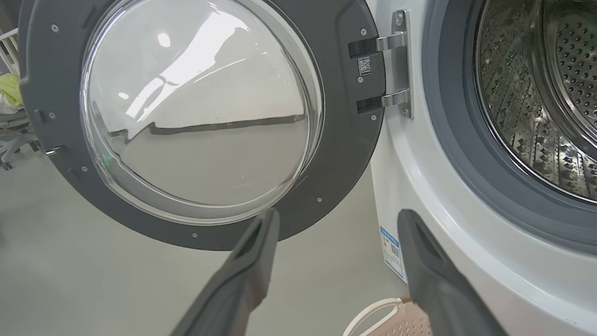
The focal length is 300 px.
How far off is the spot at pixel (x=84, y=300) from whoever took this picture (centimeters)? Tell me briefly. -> 75.1 centimetres, roughly.
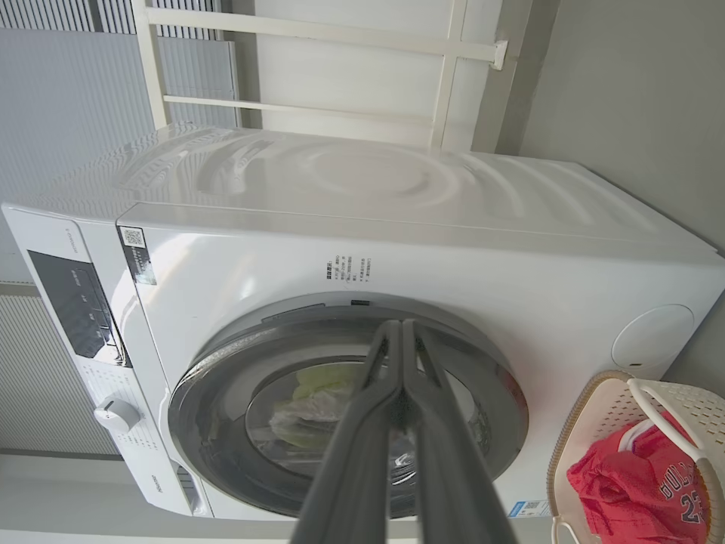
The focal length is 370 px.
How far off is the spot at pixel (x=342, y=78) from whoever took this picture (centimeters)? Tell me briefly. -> 93.7 centimetres, roughly.
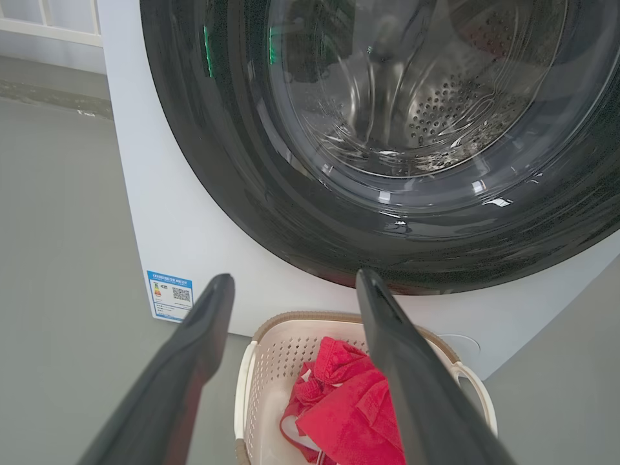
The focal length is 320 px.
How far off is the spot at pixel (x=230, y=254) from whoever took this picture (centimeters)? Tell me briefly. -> 38.1 centimetres, roughly.
